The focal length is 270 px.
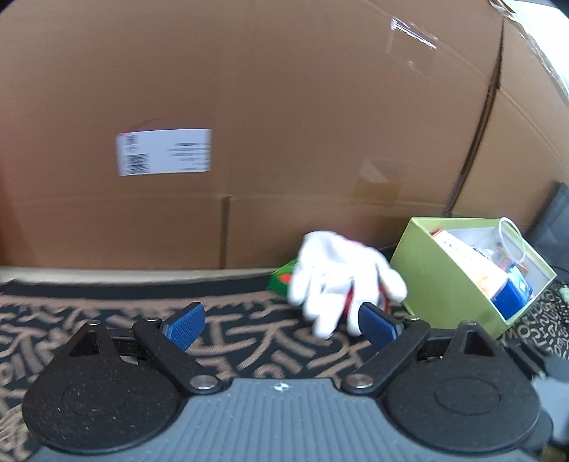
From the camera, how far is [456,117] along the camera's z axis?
0.244 m

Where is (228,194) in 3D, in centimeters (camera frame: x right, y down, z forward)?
(-5.0, -4.3, 23.9)

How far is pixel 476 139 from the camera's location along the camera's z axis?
26.9 cm

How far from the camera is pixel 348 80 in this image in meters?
0.200

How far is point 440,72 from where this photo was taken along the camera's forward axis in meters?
0.205

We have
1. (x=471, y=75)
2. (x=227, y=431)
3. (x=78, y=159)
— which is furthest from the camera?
(x=471, y=75)

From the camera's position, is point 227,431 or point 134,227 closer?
point 227,431

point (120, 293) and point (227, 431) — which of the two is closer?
point (227, 431)

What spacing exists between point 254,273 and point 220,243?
0.055 meters

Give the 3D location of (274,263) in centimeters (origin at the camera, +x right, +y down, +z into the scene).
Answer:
(-0.9, 2.6, 30.2)

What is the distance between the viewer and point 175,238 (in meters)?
0.250

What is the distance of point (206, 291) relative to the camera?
25.7cm

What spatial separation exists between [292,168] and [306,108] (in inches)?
2.27

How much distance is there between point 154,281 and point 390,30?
0.344 meters

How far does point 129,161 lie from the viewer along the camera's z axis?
19.3 centimetres

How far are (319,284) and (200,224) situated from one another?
0.126 meters

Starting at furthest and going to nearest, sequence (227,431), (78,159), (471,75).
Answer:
(471,75), (78,159), (227,431)

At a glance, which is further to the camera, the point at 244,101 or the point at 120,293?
the point at 120,293

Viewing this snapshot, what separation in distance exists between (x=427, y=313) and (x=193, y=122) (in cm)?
29.2

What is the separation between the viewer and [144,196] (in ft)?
0.707

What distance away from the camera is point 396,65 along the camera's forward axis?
0.643 ft

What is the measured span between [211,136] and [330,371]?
22.3 cm

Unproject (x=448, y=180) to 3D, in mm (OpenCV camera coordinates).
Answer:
(227, -81, 302)
